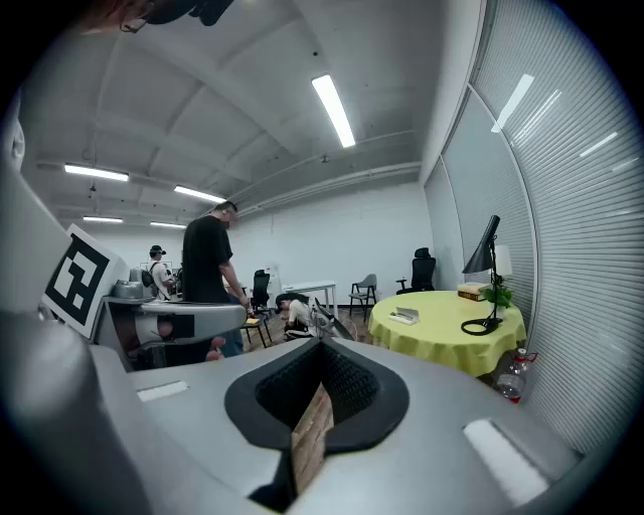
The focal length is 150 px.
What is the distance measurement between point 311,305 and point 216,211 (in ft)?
4.666

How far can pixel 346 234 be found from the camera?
3.465 m

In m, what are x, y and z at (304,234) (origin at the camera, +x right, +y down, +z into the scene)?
(-0.470, -0.608, 3.877)

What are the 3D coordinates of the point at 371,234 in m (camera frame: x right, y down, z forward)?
(1.078, -0.517, 3.232)

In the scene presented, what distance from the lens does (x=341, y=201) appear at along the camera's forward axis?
3.538 m

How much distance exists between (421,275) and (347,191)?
2.472 meters

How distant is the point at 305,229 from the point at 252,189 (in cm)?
195.5

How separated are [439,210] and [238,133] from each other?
388.9cm

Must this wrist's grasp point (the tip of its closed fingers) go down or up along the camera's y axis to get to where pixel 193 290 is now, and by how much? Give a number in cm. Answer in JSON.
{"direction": "down", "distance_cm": 17.0}

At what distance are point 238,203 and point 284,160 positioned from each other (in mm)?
2177

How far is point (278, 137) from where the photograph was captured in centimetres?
251.6

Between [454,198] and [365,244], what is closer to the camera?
[454,198]

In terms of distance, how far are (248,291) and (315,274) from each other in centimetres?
241.7

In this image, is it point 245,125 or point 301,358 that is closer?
point 301,358

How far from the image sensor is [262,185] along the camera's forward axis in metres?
3.812

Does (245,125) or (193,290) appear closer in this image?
(193,290)

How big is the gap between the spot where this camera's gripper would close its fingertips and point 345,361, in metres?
0.036

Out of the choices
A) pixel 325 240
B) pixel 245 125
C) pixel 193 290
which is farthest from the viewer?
pixel 325 240

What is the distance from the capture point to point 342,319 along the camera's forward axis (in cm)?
280.3

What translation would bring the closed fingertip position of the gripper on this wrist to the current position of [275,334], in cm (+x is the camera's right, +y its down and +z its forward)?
(-80.1, 124.5, 227.6)

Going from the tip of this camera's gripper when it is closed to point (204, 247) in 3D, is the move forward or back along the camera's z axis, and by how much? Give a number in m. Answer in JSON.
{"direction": "forward", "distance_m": 0.812}

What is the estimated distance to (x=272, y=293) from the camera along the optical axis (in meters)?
4.031

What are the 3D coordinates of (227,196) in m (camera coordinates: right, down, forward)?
(-3.003, -1.963, 4.193)

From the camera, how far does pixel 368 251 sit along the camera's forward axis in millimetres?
3252

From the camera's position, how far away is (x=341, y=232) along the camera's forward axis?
351.5 cm

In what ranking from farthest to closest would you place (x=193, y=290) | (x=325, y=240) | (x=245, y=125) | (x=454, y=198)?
1. (x=325, y=240)
2. (x=245, y=125)
3. (x=454, y=198)
4. (x=193, y=290)

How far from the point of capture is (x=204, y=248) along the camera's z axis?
0.918 m
